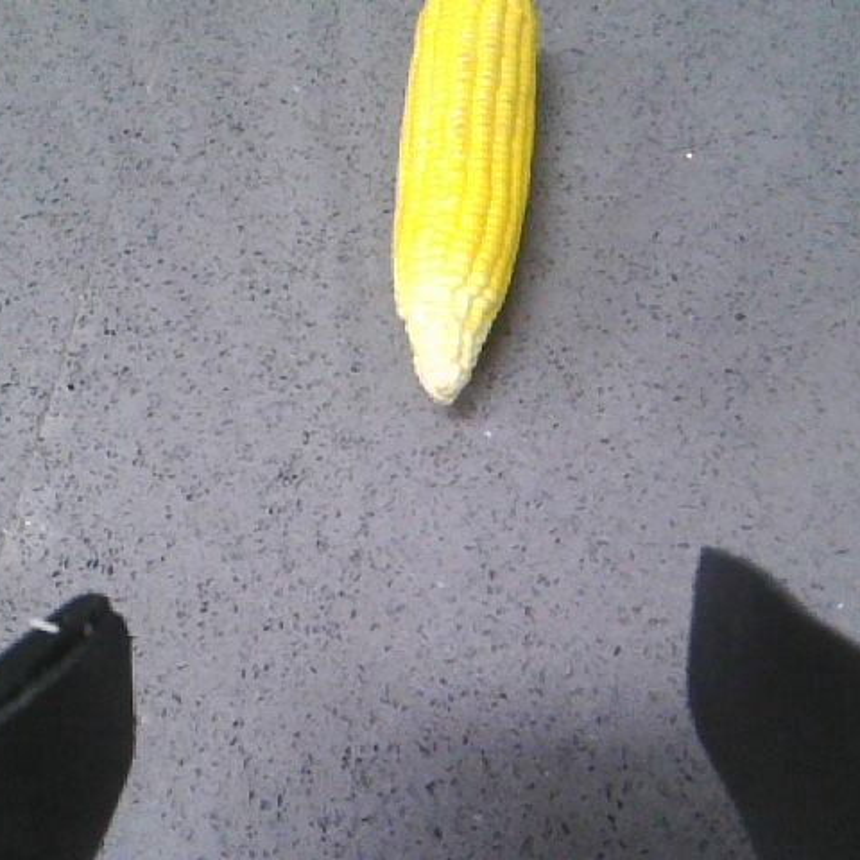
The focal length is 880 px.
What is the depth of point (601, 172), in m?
0.354
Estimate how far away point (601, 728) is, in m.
0.244
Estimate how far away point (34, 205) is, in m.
0.346
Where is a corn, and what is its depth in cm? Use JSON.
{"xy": [466, 176], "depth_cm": 29.3}
